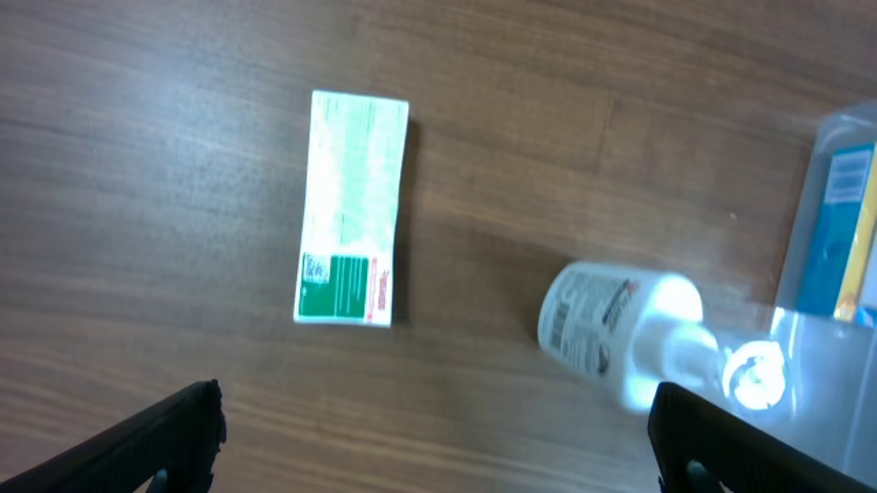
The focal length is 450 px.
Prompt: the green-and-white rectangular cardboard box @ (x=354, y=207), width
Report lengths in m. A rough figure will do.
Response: 0.05 m

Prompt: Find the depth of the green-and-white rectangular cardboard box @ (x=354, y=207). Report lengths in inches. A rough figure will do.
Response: 9 in

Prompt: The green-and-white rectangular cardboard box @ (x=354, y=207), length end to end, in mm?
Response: 119 mm

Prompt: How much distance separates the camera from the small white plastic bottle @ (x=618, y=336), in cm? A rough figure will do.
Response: 19 cm

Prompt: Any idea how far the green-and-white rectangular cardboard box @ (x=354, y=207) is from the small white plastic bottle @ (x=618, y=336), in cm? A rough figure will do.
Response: 14 cm

